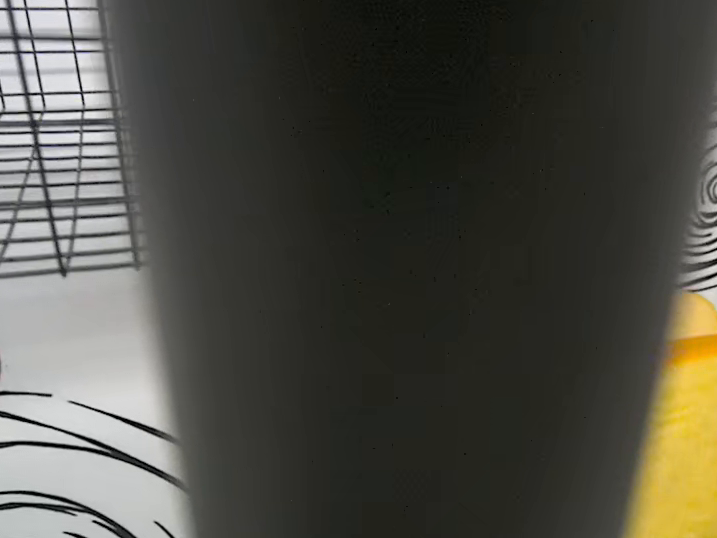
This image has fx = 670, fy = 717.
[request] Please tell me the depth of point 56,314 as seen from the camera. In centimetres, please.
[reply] 33.2 centimetres
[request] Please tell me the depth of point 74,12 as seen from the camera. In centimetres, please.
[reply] 27.1 centimetres
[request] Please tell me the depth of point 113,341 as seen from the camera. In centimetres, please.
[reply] 34.5 centimetres
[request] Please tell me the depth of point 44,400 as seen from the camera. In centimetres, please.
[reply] 34.4 centimetres
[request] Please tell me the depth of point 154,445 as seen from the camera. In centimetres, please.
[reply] 37.0 centimetres
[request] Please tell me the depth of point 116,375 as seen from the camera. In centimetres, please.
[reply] 35.1 centimetres
